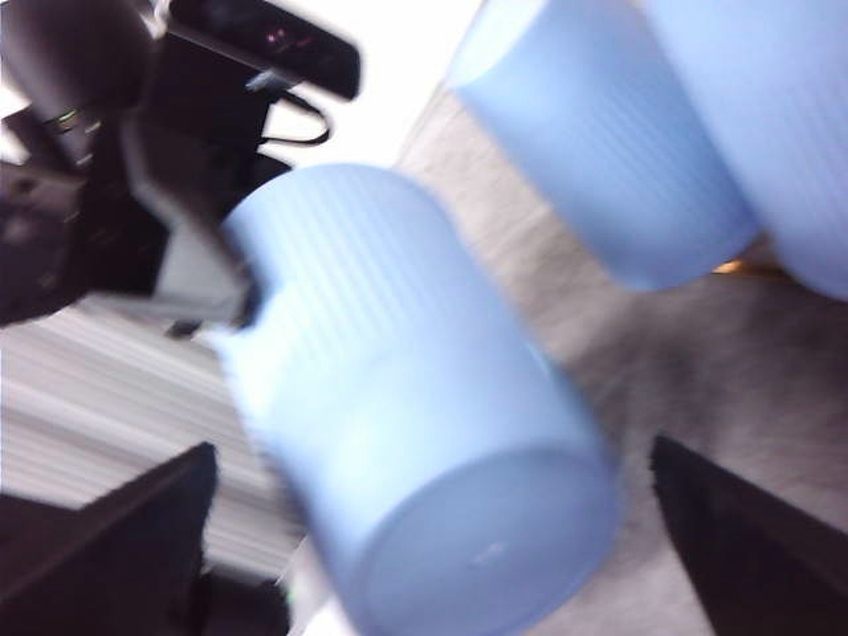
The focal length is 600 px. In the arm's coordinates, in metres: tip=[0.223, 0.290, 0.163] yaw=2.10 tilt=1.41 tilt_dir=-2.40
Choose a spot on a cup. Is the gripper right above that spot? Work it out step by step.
Cup: pixel (412, 425)
Where the gripper would land: (457, 468)
Offset right in the image ≈ -0.003 m
Offset up in the image ≈ 0.010 m
Image right, in the arm's axes = (cos(yaw), sin(yaw)) = (cos(2.10), sin(2.10)) = (-0.505, 0.863)
Image up, in the arm's axes = (-sin(yaw), cos(yaw)) = (-0.863, -0.505)
Move = offset right × image right + offset up × image up = -0.003 × (-0.505, 0.863) + 0.010 × (-0.863, -0.505) = (-0.007, -0.008) m
New position = tip + move = (0.223, 0.290) + (-0.007, -0.008) = (0.216, 0.282) m
Distance to move = √((-0.007)² + (-0.008)²) = 0.011 m
Lined up (within 0.02 m)? 0.011 < 0.02, so yes
